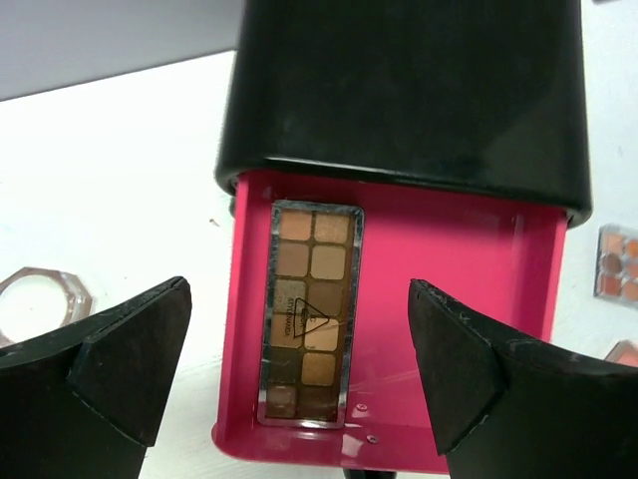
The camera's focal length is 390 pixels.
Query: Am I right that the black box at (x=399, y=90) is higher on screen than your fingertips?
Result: Yes.
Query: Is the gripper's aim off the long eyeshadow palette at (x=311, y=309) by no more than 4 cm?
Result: No.
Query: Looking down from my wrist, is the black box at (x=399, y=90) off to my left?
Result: No.
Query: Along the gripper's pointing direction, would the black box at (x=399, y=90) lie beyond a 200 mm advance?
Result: No.
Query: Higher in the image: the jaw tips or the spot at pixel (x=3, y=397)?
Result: The jaw tips.
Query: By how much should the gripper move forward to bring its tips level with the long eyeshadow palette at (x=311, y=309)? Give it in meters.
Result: Approximately 0.030 m.
